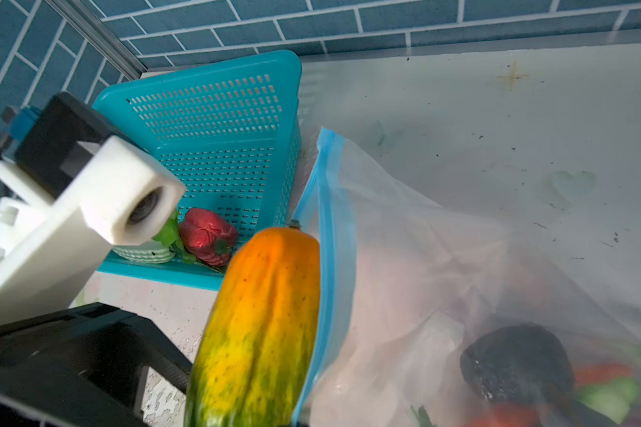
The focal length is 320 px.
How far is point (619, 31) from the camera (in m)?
0.34
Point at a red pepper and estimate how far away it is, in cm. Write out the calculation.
Pixel: (209, 234)
Edge pixels: (196, 257), (219, 215)
Apparent size = √((219 − 196)² + (257 − 215)²) = 48 px
Physical size ≈ 5.6 cm
Distance = focal length × physical size / apparent size = 320 × 5.6 / 48 = 37.3 cm
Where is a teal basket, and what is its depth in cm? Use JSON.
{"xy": [212, 118], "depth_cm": 47.4}
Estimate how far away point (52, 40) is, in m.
0.57
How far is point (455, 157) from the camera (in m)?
0.37
